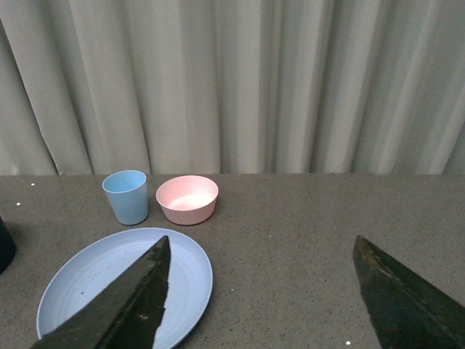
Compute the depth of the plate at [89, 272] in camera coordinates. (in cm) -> 43.0 cm
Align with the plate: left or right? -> left
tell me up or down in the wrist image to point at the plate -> down
